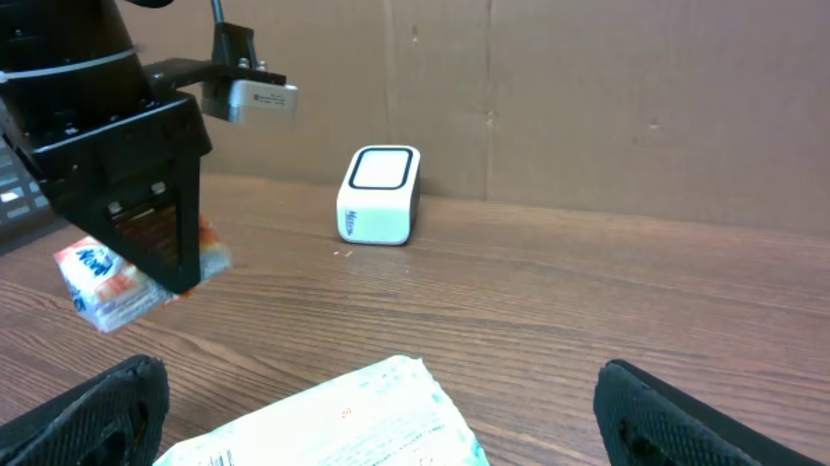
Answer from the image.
Is the scanner near (383,193) within 5 centimetres of the gripper's line of approach? (Y/N) -> N
Compute the distance along the gripper's forward axis from the finger tips to the scanner near (383,193). A rough figure will do. Say it as you would aloud. -> forty-two centimetres
